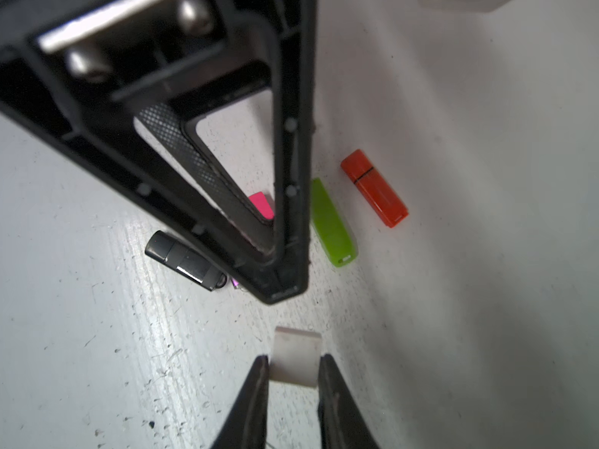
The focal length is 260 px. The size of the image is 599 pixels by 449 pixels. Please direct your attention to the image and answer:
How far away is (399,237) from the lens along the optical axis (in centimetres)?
18.2

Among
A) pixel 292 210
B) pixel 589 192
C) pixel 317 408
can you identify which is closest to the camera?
pixel 292 210

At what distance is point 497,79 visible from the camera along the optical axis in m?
0.211

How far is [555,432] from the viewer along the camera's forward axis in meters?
0.166

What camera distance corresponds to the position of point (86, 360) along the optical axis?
156 mm

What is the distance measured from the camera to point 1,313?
0.157 m

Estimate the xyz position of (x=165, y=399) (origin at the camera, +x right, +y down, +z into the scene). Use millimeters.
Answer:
(-81, 99, 155)

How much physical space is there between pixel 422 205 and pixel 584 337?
0.134 metres

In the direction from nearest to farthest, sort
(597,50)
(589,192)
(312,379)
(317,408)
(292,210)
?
(292,210) < (312,379) < (317,408) < (589,192) < (597,50)

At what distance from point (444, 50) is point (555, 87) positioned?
94mm

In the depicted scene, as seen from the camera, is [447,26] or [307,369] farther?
[447,26]

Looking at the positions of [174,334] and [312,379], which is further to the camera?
[174,334]

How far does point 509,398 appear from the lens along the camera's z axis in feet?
0.552

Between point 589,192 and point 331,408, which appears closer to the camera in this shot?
point 331,408

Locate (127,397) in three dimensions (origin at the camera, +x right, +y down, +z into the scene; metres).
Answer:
(-0.104, 0.098, 0.154)

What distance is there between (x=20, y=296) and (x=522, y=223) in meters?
0.344

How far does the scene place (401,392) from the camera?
16.4cm

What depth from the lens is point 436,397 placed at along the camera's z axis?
6.50 inches

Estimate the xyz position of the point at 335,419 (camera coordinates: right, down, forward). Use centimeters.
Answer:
(0.9, 4.6, 6.6)

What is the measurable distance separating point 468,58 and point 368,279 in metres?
0.190

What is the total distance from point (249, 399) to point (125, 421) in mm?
136

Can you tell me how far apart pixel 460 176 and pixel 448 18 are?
0.132 metres

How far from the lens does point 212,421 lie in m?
0.154
